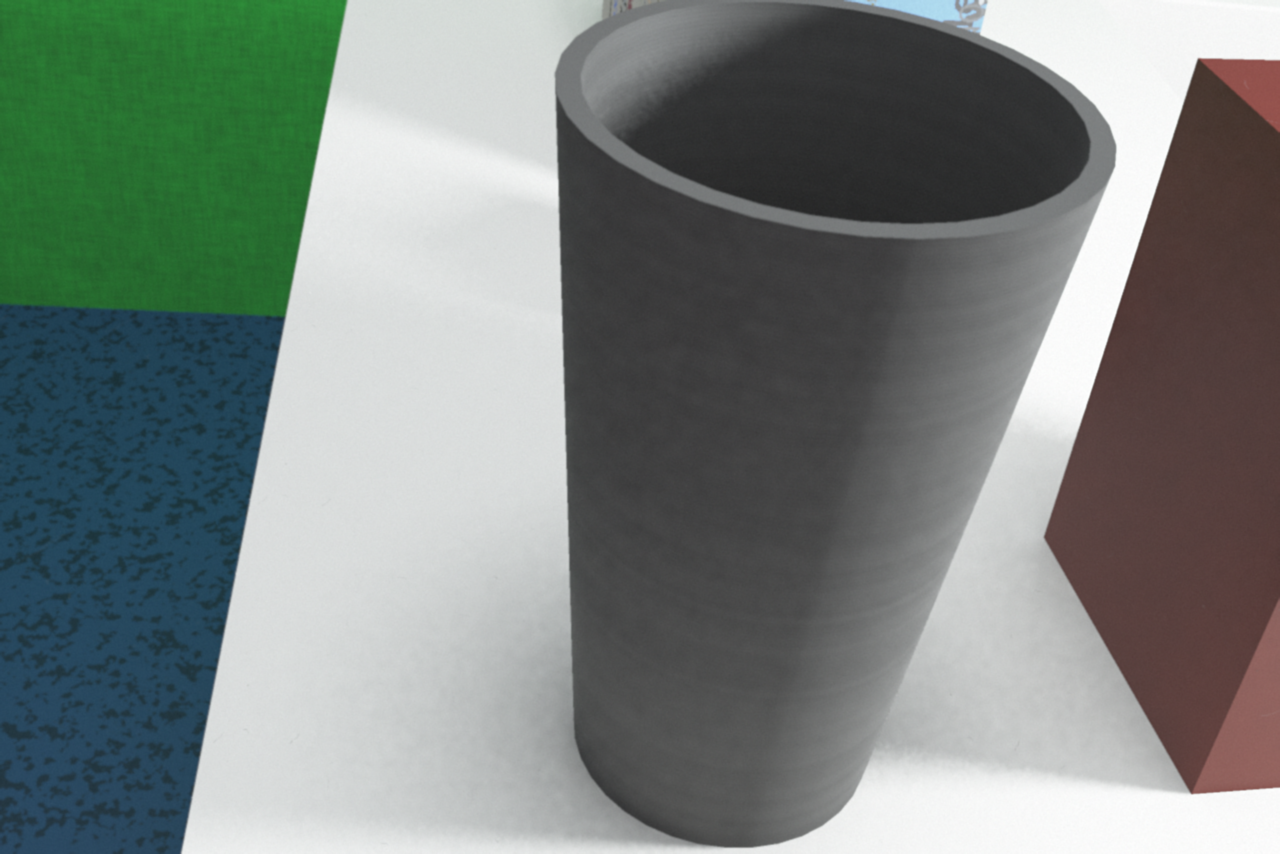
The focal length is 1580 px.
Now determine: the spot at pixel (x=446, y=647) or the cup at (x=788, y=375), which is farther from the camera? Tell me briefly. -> The spot at pixel (x=446, y=647) is the farther one.
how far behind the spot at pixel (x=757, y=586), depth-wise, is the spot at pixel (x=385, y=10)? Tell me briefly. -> That's about 27.3 centimetres.
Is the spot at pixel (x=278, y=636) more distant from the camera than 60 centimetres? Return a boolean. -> False
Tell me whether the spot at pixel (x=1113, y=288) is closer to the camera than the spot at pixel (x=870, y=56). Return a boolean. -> False
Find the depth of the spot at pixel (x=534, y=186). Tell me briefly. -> I'd say 38.5 centimetres.
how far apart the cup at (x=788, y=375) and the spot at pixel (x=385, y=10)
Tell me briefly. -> 33.0 centimetres
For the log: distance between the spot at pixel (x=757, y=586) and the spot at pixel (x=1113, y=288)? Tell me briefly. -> Roughly 21.1 centimetres.
